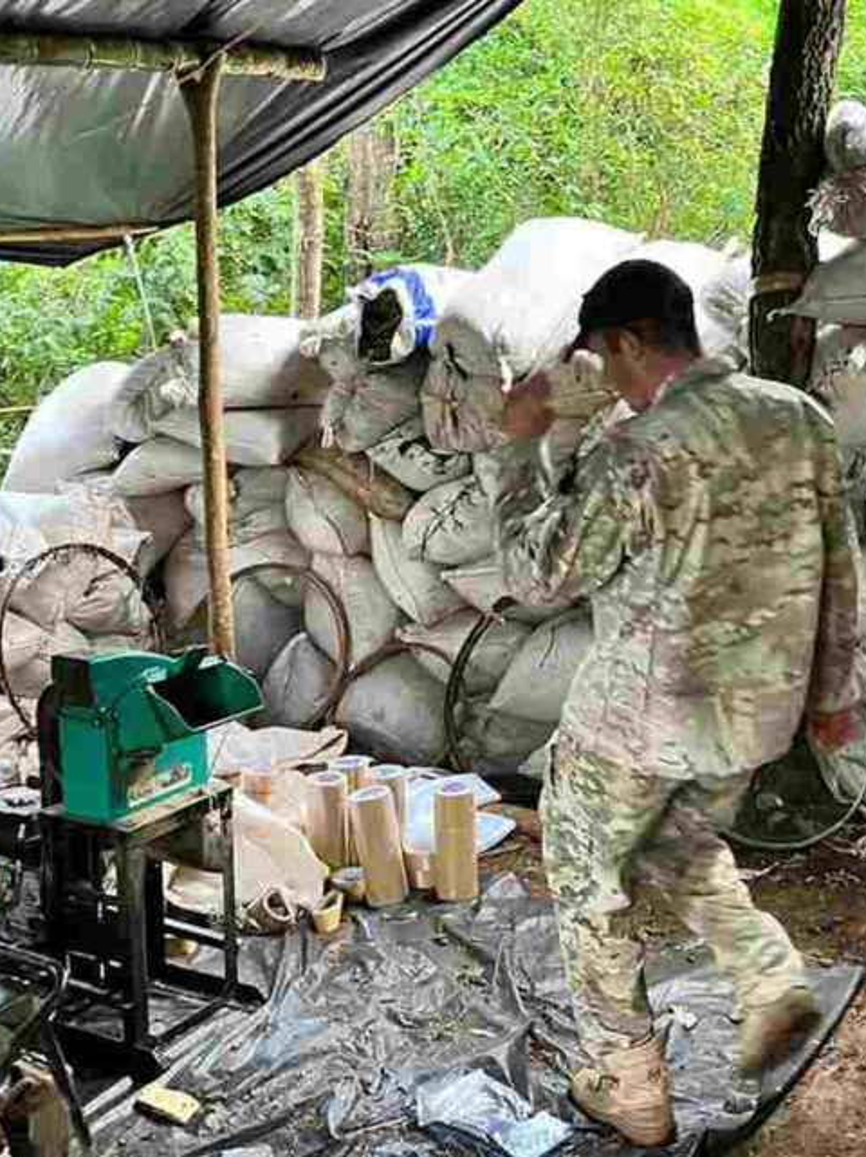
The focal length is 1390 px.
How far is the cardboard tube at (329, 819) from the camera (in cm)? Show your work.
Edge pixels: (328, 770), (332, 868)
Physical size: about 27.1 cm
Apparent size = sqrt((332 - 328)^2 + (868 - 770)^2) = 98 px
Depth = focal length * physical size / apparent size = 1390 * 27.1 / 98 = 384.4 cm
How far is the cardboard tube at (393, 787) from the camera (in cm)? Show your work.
Edge pixels: (370, 768), (406, 823)
Physical size: about 18.6 cm
Apparent size = sqrt((406 - 370)^2 + (823 - 768)^2) = 66 px
Depth = focal length * physical size / apparent size = 1390 * 18.6 / 66 = 391.7 cm
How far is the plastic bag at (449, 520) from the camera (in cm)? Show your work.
Edge pixels: (402, 520), (495, 520)
Physical size: about 30.3 cm
Apparent size = 495 - 402 = 93 px
Depth = focal length * physical size / apparent size = 1390 * 30.3 / 93 = 452.9 cm
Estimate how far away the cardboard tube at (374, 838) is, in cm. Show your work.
Edge pixels: (367, 786), (388, 906)
Physical size: about 32.7 cm
Apparent size = sqrt((388 - 367)^2 + (906 - 786)^2) = 122 px
Depth = focal length * physical size / apparent size = 1390 * 32.7 / 122 = 372.6 cm
